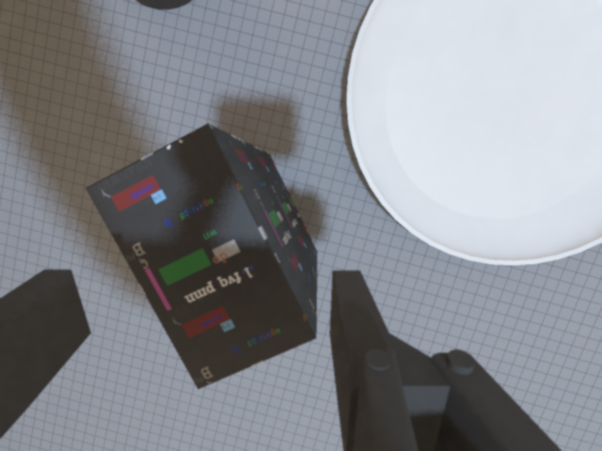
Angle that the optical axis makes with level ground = 81 degrees
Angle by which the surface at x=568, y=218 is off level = 24 degrees
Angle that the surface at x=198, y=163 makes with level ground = 0 degrees
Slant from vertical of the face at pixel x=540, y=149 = 90 degrees
